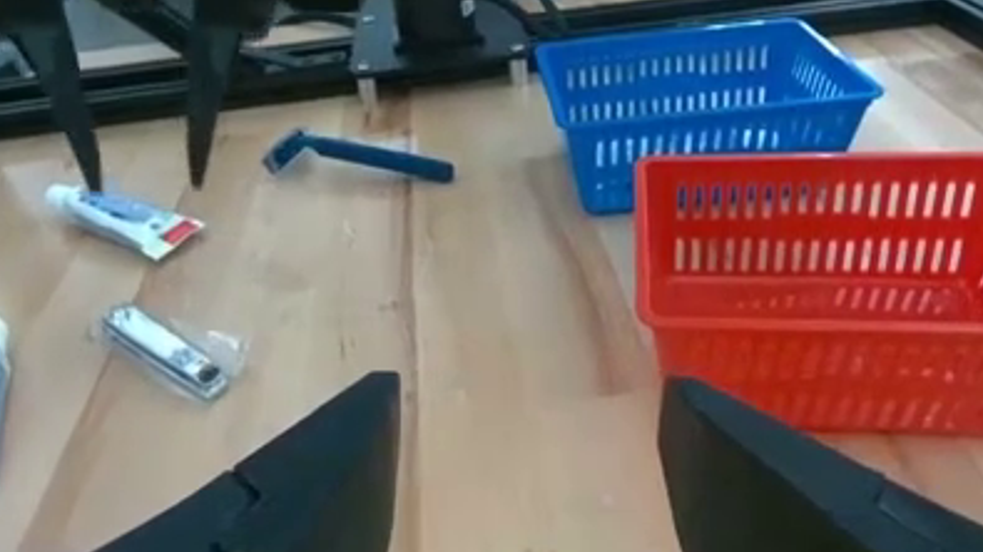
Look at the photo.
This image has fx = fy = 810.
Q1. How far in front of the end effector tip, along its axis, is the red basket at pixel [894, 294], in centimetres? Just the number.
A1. 21.5

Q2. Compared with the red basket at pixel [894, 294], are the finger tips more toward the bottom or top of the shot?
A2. bottom

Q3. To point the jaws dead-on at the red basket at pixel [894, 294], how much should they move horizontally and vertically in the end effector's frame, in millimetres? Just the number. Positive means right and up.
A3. [+166, -74]

